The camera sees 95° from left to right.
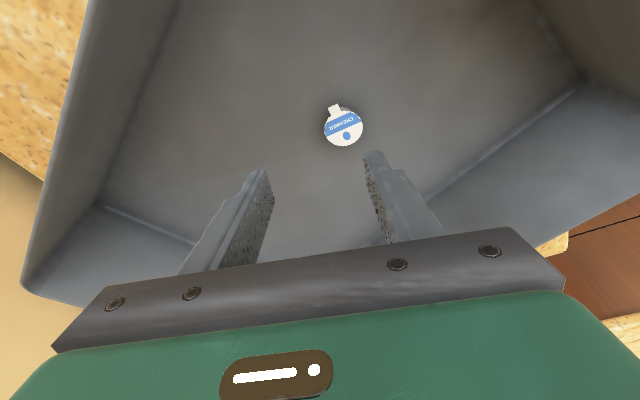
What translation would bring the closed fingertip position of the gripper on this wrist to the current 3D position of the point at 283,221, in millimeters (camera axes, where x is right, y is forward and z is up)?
(-48, 216, -43)

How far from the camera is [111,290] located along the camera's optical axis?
80mm

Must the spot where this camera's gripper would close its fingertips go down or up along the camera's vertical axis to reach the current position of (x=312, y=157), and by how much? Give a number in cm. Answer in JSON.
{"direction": "up", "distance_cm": 3.5}

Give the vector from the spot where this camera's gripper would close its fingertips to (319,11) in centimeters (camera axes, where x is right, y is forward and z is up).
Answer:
(0.1, 5.8, 14.3)

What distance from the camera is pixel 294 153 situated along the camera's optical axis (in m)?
0.332

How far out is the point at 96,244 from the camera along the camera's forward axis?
34.1 centimetres

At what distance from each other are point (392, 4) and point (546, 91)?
0.595 feet

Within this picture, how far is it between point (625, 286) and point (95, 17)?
1094 mm

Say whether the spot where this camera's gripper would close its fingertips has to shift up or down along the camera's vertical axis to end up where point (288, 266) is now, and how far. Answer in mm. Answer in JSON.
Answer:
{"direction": "down", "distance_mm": 31}

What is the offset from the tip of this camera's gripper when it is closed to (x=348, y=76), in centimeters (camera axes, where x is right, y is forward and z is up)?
(2.9, 9.3, 10.4)

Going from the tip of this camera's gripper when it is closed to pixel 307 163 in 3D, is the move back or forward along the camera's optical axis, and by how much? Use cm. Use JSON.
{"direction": "forward", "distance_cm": 15.5}

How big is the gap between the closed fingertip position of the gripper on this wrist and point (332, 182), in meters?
0.175

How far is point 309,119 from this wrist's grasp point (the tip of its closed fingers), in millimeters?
140

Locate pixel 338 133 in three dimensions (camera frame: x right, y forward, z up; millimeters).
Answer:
(18, 290, 66)

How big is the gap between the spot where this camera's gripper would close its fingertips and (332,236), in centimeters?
24.7

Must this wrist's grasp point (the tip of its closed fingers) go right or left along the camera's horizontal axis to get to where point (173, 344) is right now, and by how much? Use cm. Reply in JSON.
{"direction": "left", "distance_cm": 2.8}

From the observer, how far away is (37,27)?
250 millimetres

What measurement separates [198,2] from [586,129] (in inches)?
13.88

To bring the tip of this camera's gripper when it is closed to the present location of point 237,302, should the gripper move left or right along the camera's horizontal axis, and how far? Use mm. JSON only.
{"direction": "left", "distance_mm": 17}

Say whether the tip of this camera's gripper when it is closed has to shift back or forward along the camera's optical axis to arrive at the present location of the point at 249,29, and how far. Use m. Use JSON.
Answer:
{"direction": "forward", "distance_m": 0.066}
